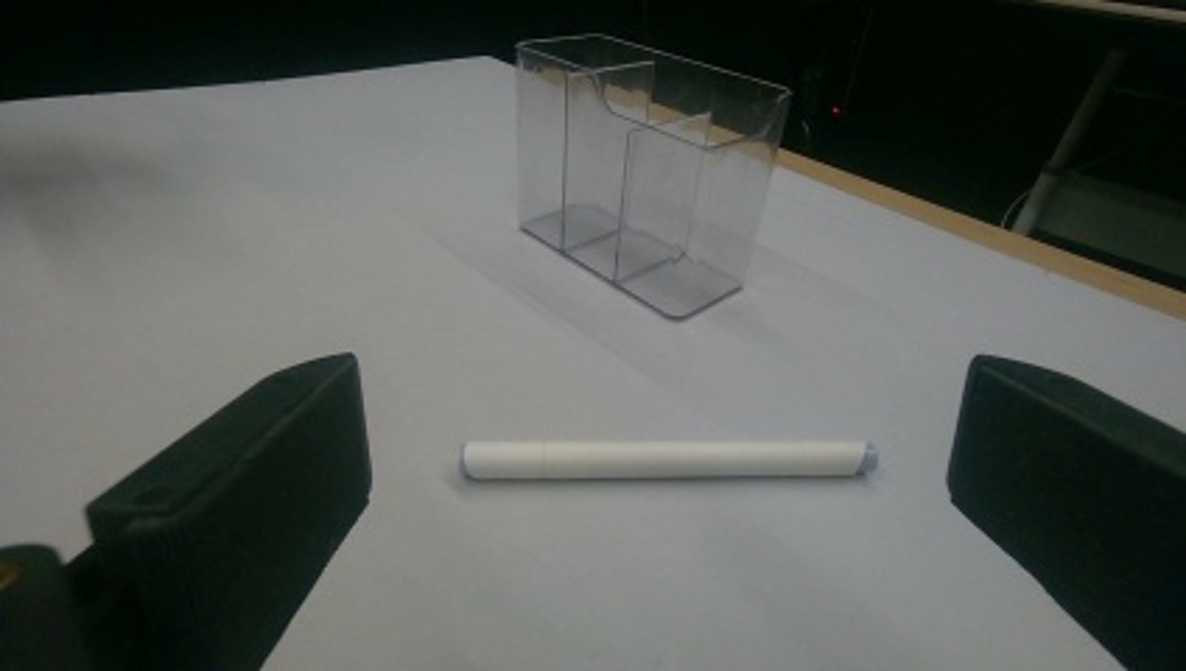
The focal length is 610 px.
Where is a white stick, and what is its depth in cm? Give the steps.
Position in the image: (804, 457)
Opposite edges: (462, 461), (876, 461)
Span in the image = 876 - 462 = 414 px
Real span: about 14.5 cm
Depth = focal length * real span / span in the image = 610 * 14.5 / 414 = 21.4 cm
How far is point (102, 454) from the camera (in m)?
0.201
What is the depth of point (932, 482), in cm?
22.2
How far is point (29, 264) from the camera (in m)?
0.290
